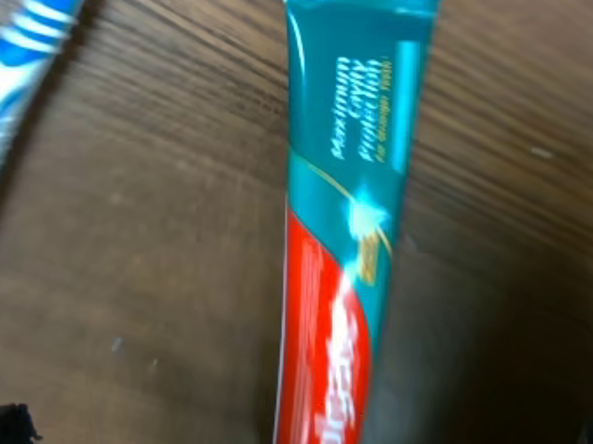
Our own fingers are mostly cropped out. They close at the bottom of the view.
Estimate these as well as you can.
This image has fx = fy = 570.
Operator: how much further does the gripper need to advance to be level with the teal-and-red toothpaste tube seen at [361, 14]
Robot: Roughly 5.9 centimetres.
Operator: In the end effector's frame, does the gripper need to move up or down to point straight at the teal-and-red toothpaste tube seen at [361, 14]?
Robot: Go up.
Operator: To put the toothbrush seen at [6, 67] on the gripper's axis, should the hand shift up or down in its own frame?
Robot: Shift up.
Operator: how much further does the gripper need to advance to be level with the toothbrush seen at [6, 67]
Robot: Roughly 5.0 centimetres.
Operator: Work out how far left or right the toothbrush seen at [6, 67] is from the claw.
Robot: About 6.2 centimetres left, I think.
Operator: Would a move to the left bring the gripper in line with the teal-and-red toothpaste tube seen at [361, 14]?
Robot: nope
